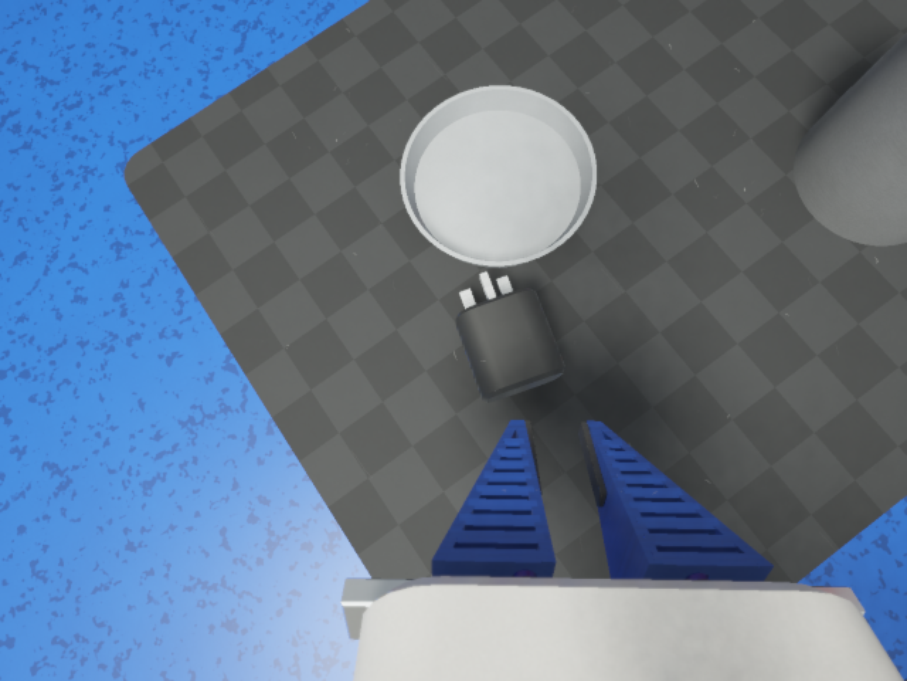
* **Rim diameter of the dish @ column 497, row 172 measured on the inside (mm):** 108
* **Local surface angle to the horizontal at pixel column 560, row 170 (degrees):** 0
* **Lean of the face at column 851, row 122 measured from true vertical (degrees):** 1
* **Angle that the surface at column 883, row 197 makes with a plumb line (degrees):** 1
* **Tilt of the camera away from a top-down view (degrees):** 12
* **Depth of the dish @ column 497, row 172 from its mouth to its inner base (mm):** 14
